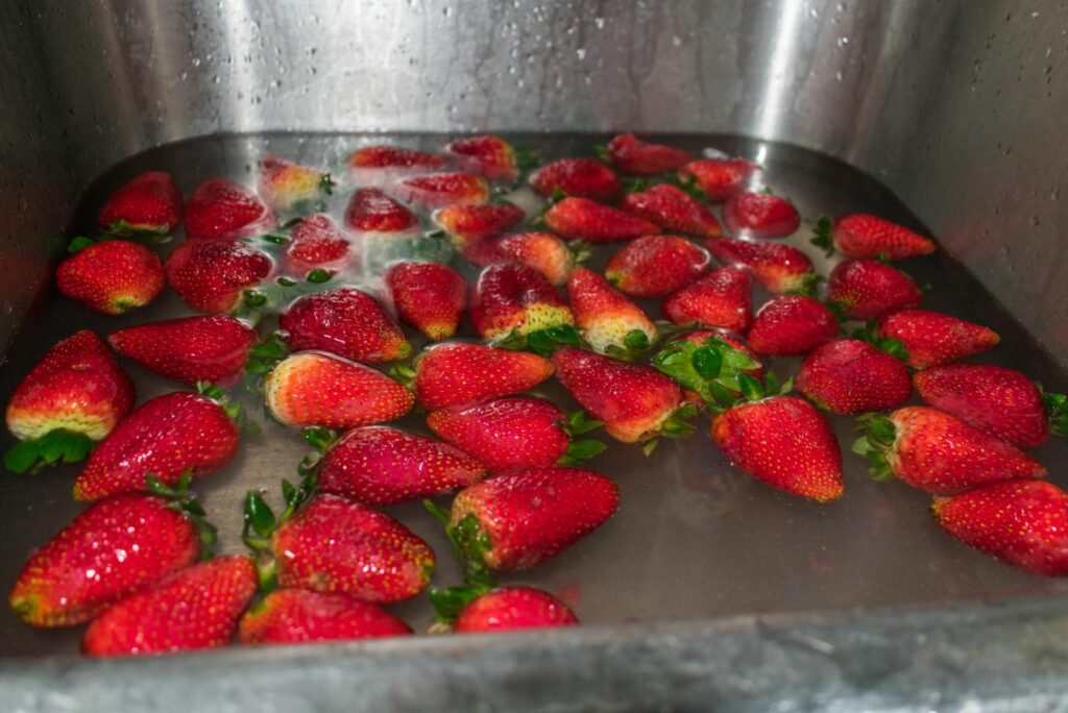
The camera depth at the strawberry seen at (103, 559) is 34.4 cm.
In real life, the ripe strawberry seen at (939, 450) is about 5.1 cm long.
